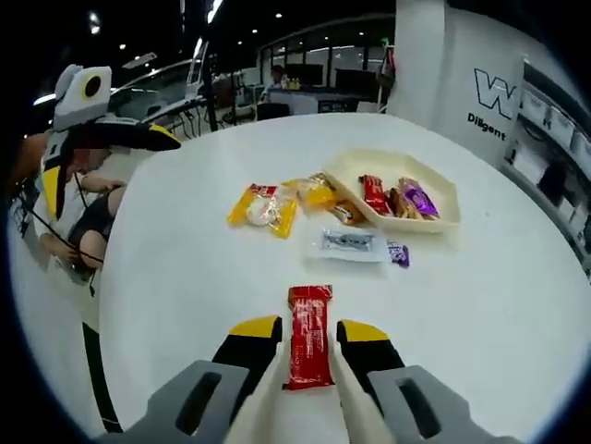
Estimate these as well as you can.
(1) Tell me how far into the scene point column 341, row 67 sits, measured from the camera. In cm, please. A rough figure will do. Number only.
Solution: 284
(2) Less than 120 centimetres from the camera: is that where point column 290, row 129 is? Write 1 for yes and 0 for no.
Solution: 1
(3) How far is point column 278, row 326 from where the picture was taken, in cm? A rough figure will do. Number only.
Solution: 10
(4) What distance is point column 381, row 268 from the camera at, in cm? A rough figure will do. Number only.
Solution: 18
